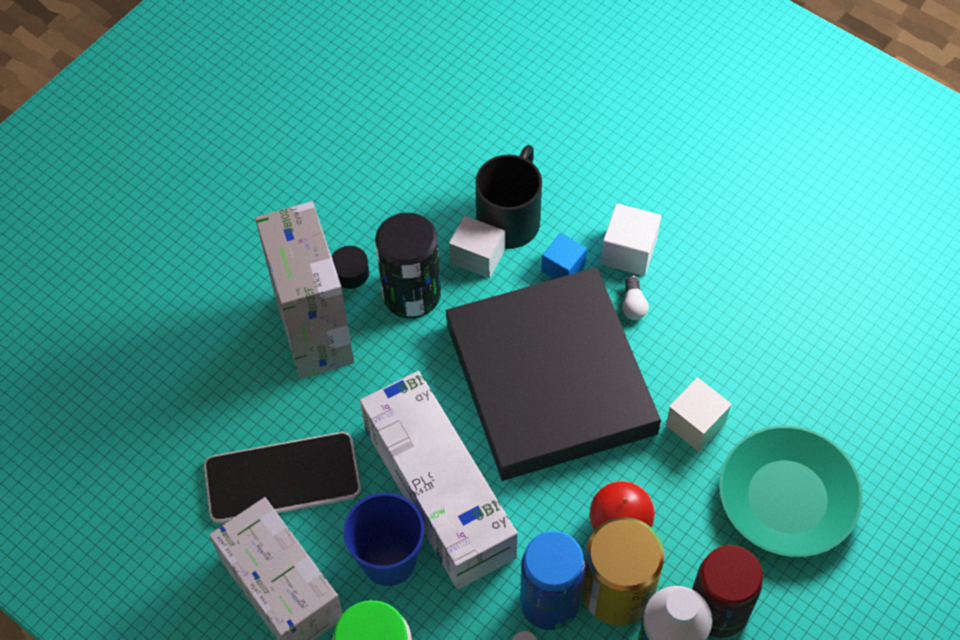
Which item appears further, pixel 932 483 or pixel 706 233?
pixel 706 233

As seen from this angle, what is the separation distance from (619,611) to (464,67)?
727 millimetres

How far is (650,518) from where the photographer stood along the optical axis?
1514 millimetres

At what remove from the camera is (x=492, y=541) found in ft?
4.851

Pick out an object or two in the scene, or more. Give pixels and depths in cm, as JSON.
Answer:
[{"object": "bulb", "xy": [634, 300], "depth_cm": 165.9}, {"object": "cup", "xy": [385, 537], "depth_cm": 155.2}]

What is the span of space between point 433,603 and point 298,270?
362 millimetres

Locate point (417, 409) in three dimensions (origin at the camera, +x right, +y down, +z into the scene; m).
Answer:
(-0.064, 0.092, 1.550)

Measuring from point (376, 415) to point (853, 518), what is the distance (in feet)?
1.632

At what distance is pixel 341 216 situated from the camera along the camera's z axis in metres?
1.751

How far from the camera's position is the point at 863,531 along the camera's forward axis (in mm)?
1554

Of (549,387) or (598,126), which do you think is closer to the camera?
(549,387)

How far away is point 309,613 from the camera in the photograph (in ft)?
4.738

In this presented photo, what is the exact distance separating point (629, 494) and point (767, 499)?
0.523 ft

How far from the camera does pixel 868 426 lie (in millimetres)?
1612

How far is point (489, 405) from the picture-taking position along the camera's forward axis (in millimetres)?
1588

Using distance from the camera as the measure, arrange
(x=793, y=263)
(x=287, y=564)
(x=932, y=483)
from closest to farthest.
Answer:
1. (x=287, y=564)
2. (x=932, y=483)
3. (x=793, y=263)

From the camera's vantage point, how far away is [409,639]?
1.386m

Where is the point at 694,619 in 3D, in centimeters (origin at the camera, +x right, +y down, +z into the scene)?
(19.7, 27.6, 139.1)
